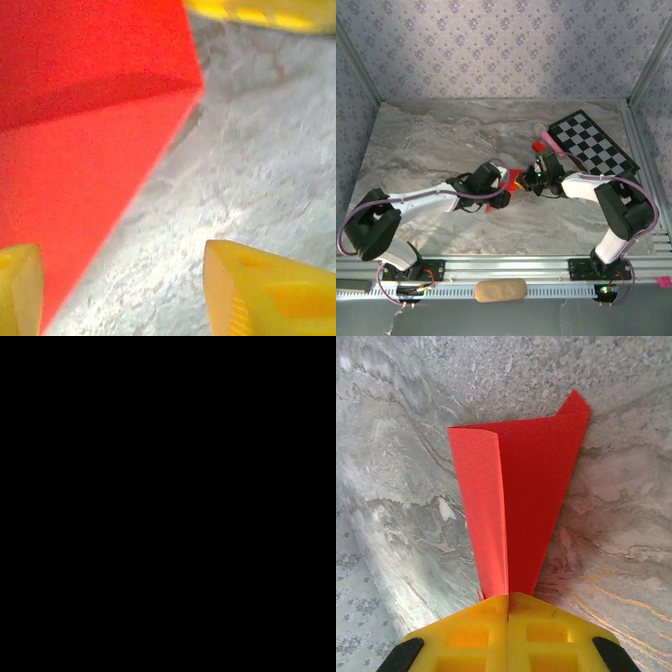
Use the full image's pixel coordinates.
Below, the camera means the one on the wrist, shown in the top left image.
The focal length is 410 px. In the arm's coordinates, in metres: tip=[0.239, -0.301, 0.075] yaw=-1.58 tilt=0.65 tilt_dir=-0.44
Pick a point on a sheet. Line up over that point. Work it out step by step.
Sheet: pixel (16, 47)
Where the gripper would land: (92, 242)
Gap right in the image ≈ -0.023 m
Gap up in the image ≈ 0.058 m
Image right, in the arm's axes = (cos(yaw), sin(yaw)) = (cos(-1.58), sin(-1.58)) = (-0.009, -1.000)
Image up, in the arm's axes = (-sin(yaw), cos(yaw)) = (1.000, -0.009)
Move = gap right × image right + gap up × image up = -0.023 × (-0.009, -1.000) + 0.058 × (1.000, -0.009) = (0.058, 0.022) m
New position = tip + move = (0.239, -0.301) + (0.058, 0.022) = (0.297, -0.279) m
Distance to move = √(0.058² + 0.022²) = 0.062 m
Already lined up (within 0.02 m)? 0.062 ≥ 0.02, so no
